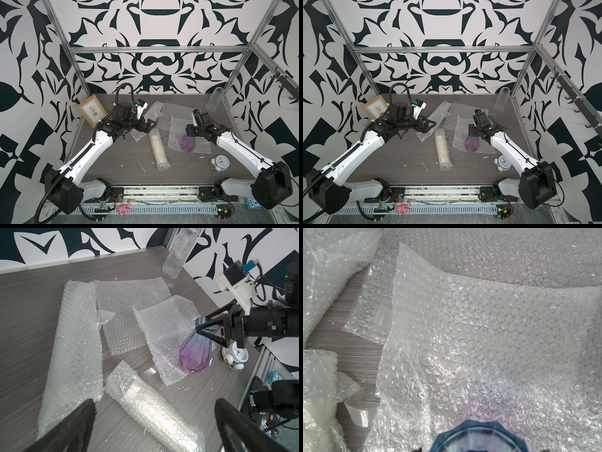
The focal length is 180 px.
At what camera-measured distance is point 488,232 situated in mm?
262

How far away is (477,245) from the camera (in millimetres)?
261

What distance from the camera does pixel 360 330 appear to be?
277 mm

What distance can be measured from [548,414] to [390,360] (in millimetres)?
192

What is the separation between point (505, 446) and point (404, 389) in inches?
6.74

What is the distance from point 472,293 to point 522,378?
0.118 m

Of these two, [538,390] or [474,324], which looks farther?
[474,324]

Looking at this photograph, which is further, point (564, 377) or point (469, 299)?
point (469, 299)

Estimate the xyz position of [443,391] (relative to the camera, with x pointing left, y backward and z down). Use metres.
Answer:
(0.009, -0.228, 0.059)

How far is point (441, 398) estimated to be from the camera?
0.227 metres

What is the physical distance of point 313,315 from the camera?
10.33 inches

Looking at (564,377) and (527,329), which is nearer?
(564,377)

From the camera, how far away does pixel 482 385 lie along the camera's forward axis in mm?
216

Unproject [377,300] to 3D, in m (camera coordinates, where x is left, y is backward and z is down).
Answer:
(0.100, -0.282, -0.049)

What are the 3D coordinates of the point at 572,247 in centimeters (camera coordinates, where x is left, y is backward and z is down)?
(-15.8, -22.8, -11.3)

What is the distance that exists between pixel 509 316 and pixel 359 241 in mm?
196

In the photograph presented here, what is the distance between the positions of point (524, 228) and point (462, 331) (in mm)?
158

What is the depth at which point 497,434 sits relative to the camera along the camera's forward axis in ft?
0.253

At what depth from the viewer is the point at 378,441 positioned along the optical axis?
238 mm

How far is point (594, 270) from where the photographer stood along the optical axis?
0.698 feet

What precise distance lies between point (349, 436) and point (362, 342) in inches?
4.46
